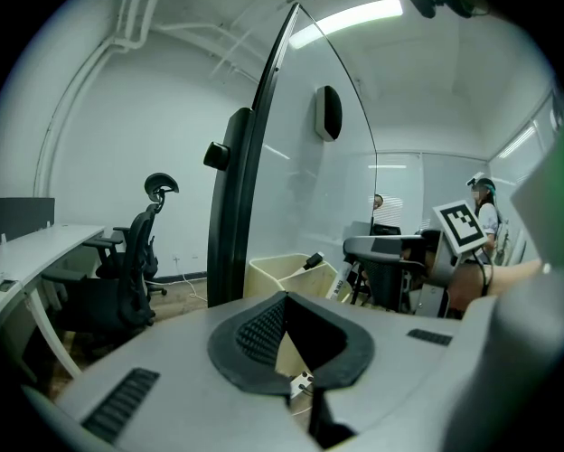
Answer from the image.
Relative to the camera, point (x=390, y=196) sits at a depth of 73.6 in.
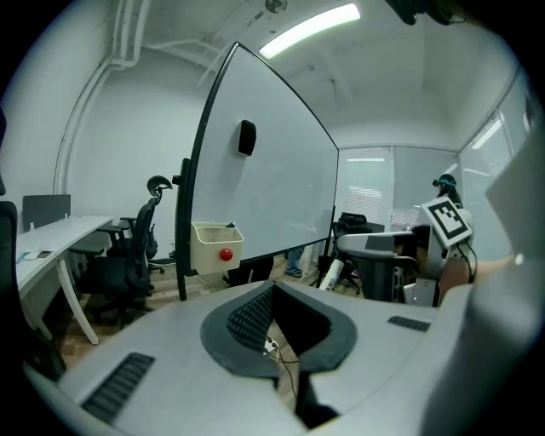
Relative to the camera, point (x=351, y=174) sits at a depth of 84.1 in.
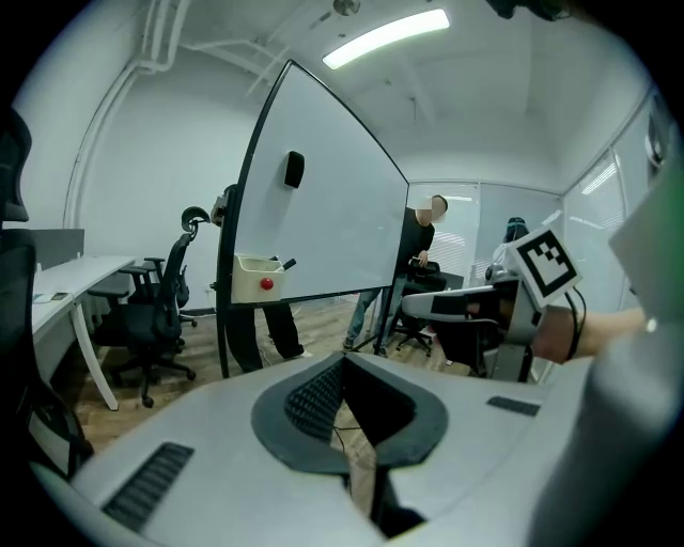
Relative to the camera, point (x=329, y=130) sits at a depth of 20.6 in.
